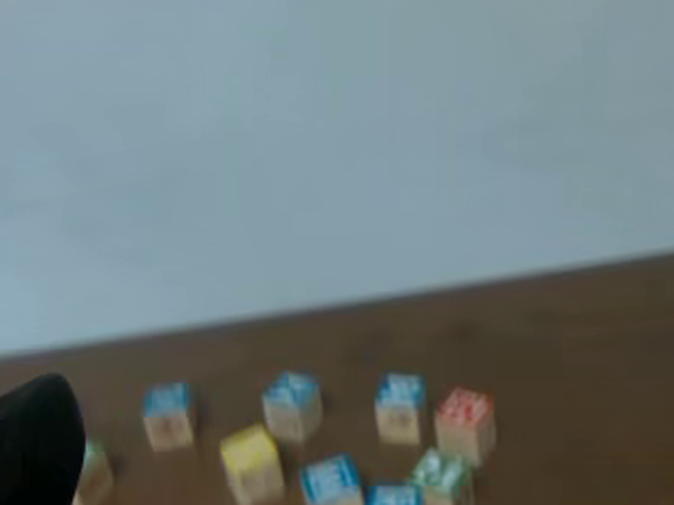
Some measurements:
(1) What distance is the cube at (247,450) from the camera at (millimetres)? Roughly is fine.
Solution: 439 millimeters
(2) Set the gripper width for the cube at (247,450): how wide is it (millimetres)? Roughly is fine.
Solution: 31 millimeters
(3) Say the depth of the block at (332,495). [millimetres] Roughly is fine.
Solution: 394 millimeters
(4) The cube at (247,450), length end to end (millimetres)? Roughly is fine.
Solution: 44 millimeters
